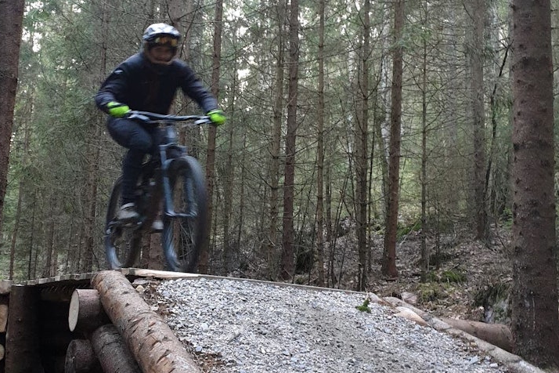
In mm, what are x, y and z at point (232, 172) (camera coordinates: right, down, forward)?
(-1350, -412, 15580)

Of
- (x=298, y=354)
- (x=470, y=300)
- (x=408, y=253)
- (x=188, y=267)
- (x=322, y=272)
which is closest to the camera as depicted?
(x=298, y=354)

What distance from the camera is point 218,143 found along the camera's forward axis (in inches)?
619

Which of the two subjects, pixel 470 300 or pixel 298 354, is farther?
pixel 470 300

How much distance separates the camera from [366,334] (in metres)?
4.84

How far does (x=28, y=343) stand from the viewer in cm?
611

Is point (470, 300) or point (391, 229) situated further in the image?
point (391, 229)

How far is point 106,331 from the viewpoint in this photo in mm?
4432

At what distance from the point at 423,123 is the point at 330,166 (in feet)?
9.81

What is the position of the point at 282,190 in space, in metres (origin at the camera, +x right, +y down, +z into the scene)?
(0.07, 0.13, 15.52)

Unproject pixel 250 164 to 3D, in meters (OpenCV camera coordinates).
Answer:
(-0.91, -0.68, 16.54)

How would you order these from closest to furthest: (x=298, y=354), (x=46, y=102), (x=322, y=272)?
(x=298, y=354)
(x=322, y=272)
(x=46, y=102)

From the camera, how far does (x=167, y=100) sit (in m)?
5.68

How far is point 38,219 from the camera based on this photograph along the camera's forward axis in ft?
68.3

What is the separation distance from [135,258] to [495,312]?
4865mm

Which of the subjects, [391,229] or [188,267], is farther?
[391,229]

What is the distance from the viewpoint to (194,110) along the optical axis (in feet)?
42.2

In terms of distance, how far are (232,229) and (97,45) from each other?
22.2 ft

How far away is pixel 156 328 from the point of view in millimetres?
3769

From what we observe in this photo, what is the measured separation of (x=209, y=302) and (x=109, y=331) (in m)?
0.87

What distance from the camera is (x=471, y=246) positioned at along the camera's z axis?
1240 cm

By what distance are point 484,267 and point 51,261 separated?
59.1ft

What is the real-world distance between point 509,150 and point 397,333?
25.9 ft
